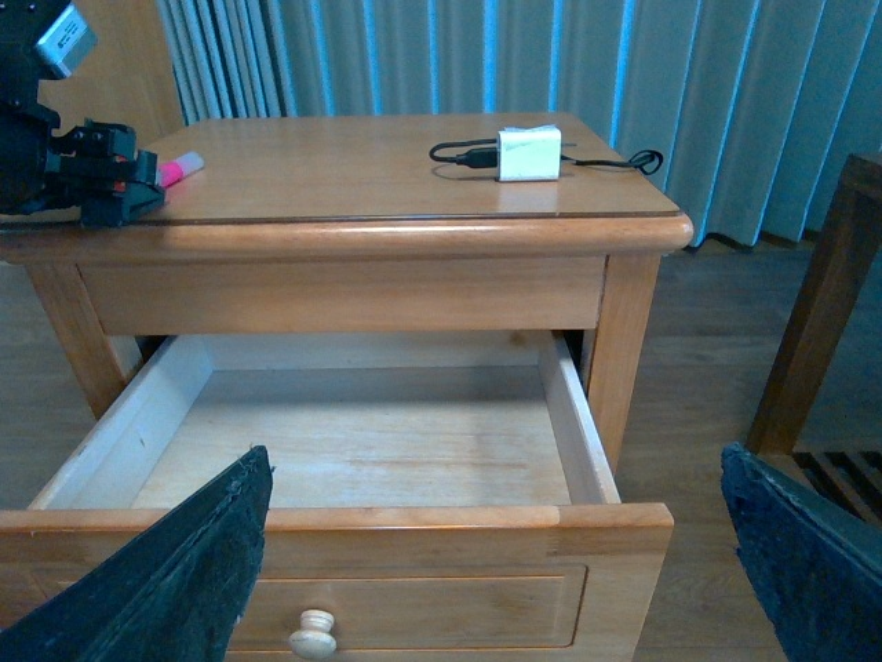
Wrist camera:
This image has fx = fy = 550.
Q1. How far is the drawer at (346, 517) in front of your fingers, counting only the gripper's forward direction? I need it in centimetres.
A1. Approx. 11.4 centimetres.

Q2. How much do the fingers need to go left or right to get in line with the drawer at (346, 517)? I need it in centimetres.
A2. Best guess: 5.5 centimetres to the left.

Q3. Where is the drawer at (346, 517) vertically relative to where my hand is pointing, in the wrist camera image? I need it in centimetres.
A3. Go 14.3 centimetres down.

